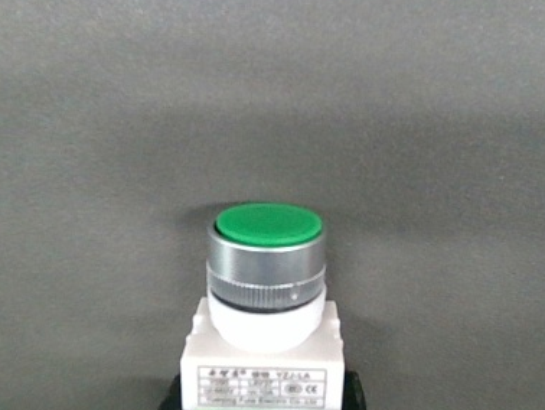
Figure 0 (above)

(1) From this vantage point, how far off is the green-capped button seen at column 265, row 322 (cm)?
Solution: 13 centimetres
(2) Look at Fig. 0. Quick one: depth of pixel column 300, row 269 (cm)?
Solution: 13 centimetres
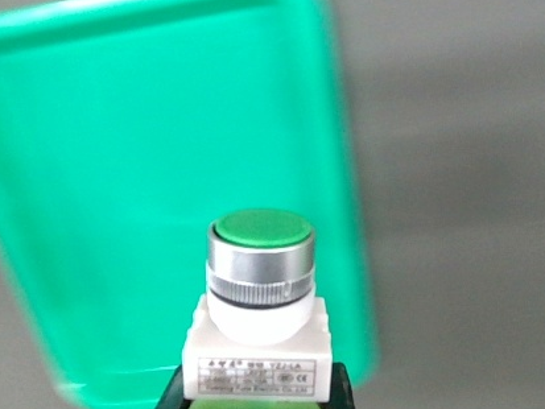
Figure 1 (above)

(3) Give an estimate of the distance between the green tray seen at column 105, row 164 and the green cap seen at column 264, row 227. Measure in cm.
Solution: 29 centimetres
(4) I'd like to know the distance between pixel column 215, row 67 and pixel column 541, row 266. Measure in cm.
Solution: 29 centimetres
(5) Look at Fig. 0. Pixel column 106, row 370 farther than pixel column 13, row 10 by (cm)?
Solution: 3 centimetres
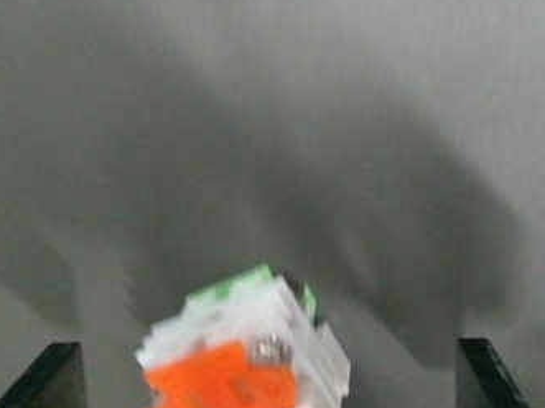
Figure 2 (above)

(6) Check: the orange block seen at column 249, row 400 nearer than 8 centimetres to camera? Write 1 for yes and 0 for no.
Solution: 0
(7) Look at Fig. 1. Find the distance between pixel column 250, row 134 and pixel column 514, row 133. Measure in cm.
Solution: 19 centimetres
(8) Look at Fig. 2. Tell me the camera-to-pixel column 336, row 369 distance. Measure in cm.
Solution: 15 centimetres
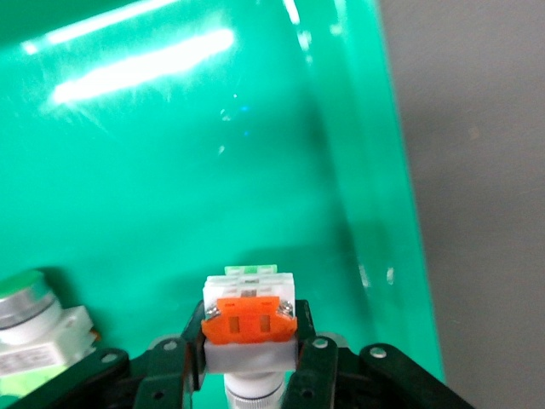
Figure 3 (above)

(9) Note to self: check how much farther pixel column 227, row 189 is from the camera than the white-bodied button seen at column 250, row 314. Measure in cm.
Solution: 4 centimetres
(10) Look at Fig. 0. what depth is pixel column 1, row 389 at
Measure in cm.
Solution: 16 centimetres
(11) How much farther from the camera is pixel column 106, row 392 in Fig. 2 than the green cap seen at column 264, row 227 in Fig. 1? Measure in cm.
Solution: 5 centimetres
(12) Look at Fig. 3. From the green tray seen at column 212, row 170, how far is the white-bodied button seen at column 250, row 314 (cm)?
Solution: 7 centimetres
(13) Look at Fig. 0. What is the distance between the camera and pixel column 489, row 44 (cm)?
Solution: 13 centimetres
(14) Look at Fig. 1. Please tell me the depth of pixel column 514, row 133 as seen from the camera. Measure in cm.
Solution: 36 centimetres
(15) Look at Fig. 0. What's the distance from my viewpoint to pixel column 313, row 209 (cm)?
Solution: 15 centimetres
